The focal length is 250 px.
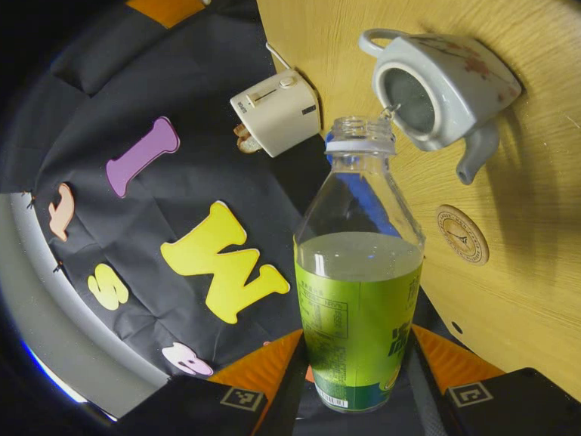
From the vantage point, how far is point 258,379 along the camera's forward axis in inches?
3.22

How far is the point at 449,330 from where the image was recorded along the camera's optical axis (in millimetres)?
592

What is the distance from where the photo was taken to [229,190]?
625 millimetres

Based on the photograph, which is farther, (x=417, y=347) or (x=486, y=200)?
(x=486, y=200)

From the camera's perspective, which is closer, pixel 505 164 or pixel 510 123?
pixel 510 123

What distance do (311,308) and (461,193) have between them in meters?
0.230

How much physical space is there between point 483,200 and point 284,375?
0.242 meters

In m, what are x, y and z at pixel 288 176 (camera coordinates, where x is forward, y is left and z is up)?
(0.599, 0.008, 0.117)

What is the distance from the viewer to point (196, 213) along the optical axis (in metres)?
0.644

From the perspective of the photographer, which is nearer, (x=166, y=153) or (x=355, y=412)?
(x=355, y=412)

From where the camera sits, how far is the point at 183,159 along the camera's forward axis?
0.648 m

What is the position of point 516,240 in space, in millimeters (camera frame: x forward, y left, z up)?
(158, -218, -23)

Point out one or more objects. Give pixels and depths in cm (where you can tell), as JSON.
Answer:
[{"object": "round coaster", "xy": [462, 234], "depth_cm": 26.7}, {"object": "green-labelled water bottle", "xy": [356, 310]}, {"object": "white teapot", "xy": [444, 90]}]

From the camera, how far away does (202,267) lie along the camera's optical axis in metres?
0.651

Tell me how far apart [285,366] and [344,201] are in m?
0.089

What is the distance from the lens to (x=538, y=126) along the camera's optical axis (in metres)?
0.078

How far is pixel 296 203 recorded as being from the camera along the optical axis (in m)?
0.596

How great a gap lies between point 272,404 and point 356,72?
357 millimetres
